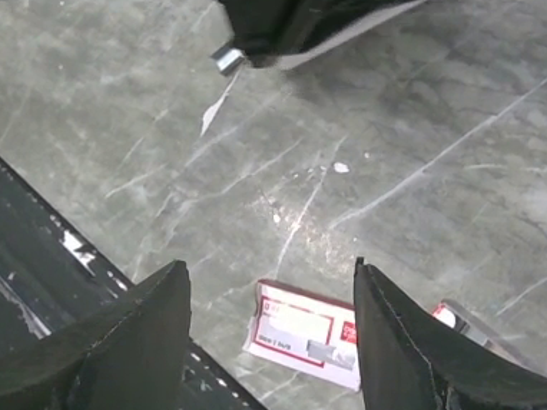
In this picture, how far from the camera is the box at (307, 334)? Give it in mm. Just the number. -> 290
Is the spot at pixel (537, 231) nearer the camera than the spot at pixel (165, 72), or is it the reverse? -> spot at pixel (537, 231)
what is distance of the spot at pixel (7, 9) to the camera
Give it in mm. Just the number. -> 410
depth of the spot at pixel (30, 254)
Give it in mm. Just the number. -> 390
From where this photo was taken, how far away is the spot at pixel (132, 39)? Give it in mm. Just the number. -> 360
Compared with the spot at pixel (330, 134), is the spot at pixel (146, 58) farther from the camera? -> Yes
